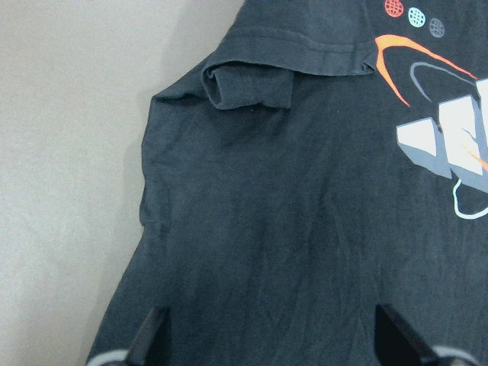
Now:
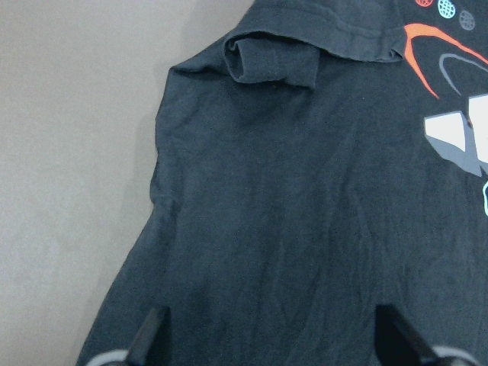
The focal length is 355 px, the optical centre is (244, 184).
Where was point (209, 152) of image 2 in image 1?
[193, 174]
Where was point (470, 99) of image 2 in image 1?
[440, 105]
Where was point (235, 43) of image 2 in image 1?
[212, 72]
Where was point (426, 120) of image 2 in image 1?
[398, 128]
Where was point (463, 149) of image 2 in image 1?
[433, 154]
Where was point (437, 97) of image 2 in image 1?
[408, 105]
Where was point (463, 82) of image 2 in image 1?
[433, 89]
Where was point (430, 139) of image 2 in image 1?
[402, 146]
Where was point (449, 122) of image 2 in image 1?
[420, 128]
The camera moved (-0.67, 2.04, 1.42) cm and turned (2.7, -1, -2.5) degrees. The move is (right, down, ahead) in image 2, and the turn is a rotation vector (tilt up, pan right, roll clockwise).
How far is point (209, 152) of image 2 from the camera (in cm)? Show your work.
In image 1: (193, 174)
Lens distortion: small
Without the rotation = (193, 174) rotated by (-2.7, 1, 2.5) degrees = (199, 189)
Parallax in y = 189 - 152 = 37 px
Pixels from centre = 189 - 184 = 5 px
Depth = (focal length · move down - pixels from centre · move ahead) / parallax = (355 · 2.04 - 5 · 1.42) / 37 = (724.2 - 7.1) / 37 = 717.1 / 37 = 19.4 cm
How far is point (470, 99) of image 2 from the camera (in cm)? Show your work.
In image 1: (440, 105)
Lens distortion: small
Without the rotation = (440, 105) rotated by (-2.7, 1, 2.5) degrees = (449, 130)
Parallax in y = 130 - 99 = 31 px
Pixels from centre = 130 - 184 = -54 px
Depth = (focal length · move down - pixels from centre · move ahead) / parallax = (355 · 2.04 - (-54) · 1.42) / 31 = (724.2 - (-76.68)) / 31 = 800.88 / 31 = 25.8 cm
